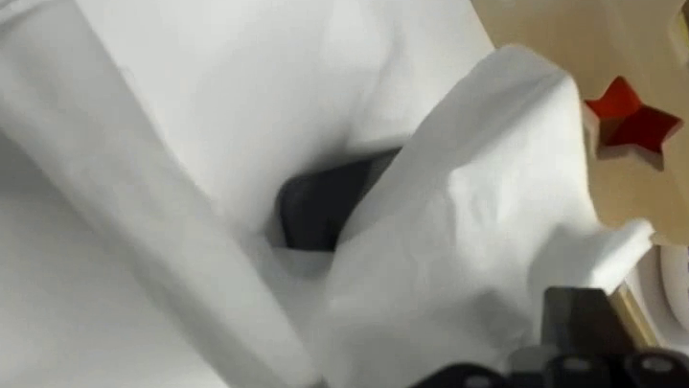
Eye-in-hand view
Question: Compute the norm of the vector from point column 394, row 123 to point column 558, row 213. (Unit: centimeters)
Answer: 7.9

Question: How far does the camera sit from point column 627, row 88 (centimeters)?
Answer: 26.9

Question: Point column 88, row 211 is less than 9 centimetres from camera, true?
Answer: Nope

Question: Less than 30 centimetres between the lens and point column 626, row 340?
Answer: Yep

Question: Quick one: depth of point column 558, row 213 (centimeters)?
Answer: 19.4

